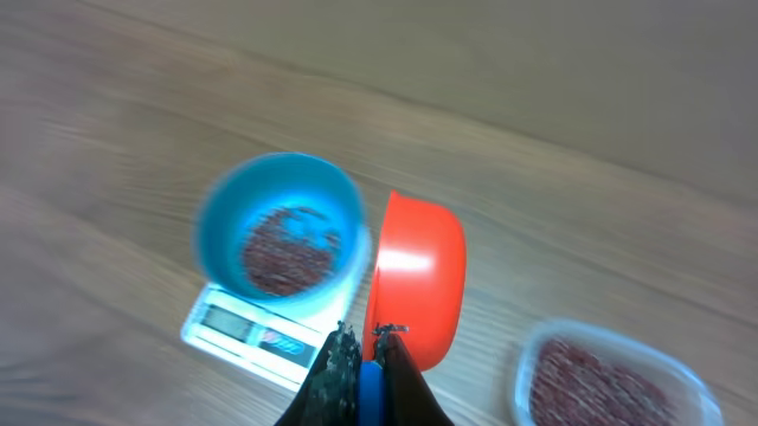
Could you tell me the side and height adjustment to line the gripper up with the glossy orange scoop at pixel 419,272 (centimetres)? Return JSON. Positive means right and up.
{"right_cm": 1.4, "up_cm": 0.3}
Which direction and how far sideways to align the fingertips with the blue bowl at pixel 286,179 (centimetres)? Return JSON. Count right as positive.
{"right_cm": -10.6}
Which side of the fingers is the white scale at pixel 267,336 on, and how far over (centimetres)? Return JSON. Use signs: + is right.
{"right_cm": -11.9}
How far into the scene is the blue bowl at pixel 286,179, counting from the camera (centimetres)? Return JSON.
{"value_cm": 44.6}
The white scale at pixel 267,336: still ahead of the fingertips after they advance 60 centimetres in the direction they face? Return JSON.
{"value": false}
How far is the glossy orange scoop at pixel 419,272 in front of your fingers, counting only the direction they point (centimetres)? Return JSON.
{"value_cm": 3.0}
